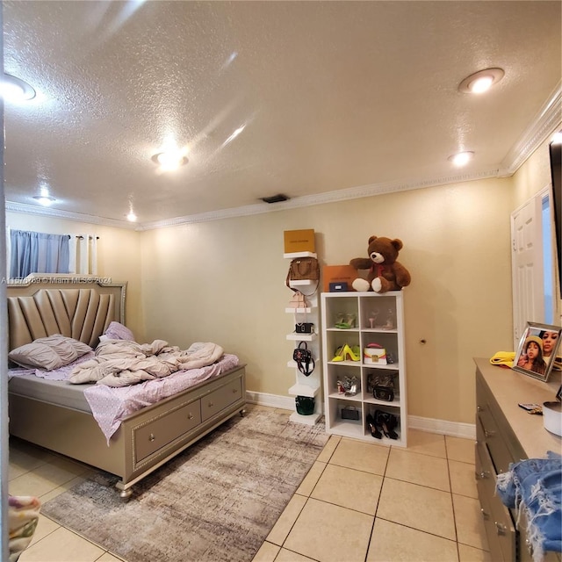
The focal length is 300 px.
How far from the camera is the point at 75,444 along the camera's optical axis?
7.39 ft

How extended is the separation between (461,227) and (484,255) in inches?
12.2

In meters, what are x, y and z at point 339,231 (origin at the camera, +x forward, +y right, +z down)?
(3.16, 0.62, -0.53)

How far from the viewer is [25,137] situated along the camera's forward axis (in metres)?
1.83

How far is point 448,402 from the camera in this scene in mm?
2740

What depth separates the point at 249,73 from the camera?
1.34 metres

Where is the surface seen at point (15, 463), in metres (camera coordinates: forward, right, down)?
(2.50, -2.23, 1.53)

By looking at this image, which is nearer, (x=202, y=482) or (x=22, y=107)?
(x=22, y=107)

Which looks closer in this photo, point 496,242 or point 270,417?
point 496,242

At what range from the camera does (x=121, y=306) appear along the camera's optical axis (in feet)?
13.2

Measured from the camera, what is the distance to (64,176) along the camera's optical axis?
2490 millimetres

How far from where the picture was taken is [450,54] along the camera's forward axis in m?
1.25

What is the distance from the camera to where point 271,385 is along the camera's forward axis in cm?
354

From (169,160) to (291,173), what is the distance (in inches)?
38.9

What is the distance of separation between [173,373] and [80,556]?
124 cm

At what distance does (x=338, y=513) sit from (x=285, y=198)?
2.77 meters

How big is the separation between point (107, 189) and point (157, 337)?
224 centimetres

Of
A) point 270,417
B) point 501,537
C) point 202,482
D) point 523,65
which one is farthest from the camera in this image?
point 270,417

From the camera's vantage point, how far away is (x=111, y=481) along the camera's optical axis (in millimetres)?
2234

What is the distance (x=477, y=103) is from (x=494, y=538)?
208cm

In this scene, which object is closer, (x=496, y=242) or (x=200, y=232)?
(x=496, y=242)

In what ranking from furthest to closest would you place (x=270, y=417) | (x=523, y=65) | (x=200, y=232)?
(x=200, y=232) → (x=270, y=417) → (x=523, y=65)

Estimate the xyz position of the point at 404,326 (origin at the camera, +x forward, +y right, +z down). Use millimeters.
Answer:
(2695, 1117, 409)
